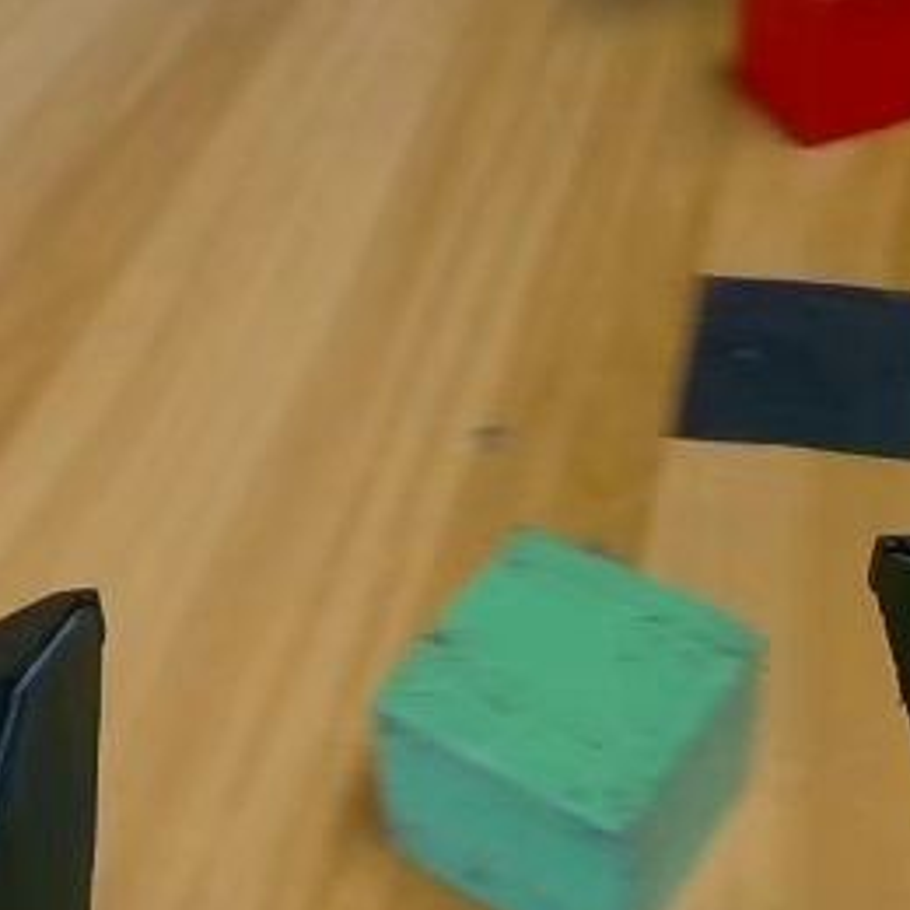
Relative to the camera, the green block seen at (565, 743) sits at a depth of 18 cm.
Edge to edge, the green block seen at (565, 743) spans 5 cm.
